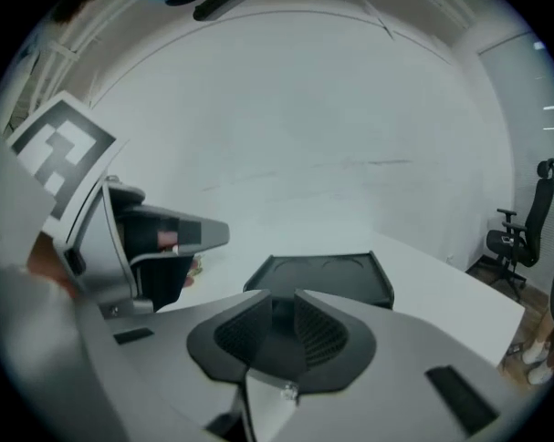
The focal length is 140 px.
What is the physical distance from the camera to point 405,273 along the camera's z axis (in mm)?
245

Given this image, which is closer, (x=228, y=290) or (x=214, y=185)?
(x=228, y=290)

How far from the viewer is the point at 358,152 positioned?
480 mm

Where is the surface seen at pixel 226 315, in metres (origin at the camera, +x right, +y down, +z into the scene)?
(-0.028, 0.052, 0.064)

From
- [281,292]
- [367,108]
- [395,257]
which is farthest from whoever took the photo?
[367,108]

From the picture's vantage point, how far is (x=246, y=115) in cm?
45.8

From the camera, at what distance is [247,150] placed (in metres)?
0.483

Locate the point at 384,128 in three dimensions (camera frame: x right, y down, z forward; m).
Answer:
(0.479, -0.419, 0.455)

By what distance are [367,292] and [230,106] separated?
707mm

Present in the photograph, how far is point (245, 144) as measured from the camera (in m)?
0.479

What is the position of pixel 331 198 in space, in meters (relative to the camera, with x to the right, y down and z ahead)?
(0.213, -0.090, 0.513)

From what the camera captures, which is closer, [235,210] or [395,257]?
[395,257]

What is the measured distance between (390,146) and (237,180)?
0.680 meters

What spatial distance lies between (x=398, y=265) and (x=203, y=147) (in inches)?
29.97

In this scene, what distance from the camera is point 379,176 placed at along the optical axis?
1.622ft

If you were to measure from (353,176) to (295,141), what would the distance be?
0.268m

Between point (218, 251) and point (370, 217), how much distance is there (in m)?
0.664

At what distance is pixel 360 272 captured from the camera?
208 millimetres

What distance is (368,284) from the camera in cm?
17.3

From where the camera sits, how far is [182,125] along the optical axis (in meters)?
0.460

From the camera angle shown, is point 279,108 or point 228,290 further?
point 279,108

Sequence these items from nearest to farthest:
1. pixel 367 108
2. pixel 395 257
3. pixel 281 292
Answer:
pixel 281 292, pixel 395 257, pixel 367 108

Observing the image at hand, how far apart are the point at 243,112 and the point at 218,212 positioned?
1.342ft
